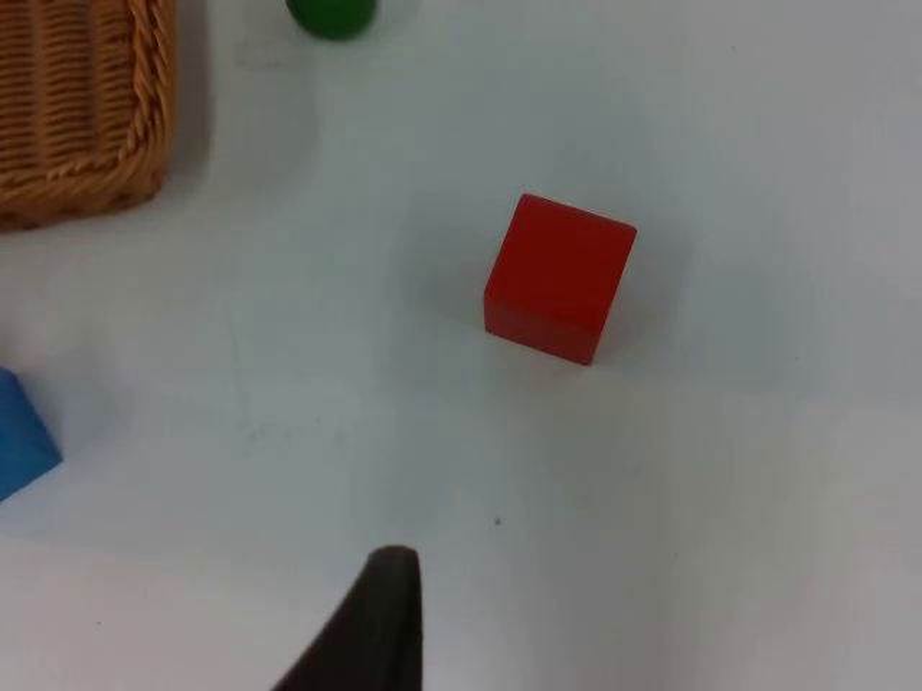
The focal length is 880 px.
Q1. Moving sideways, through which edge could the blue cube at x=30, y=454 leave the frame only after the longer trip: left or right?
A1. right

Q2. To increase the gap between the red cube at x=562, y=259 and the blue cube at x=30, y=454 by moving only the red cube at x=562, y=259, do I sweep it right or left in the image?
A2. right

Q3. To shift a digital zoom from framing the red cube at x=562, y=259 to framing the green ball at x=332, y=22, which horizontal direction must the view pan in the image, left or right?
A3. left

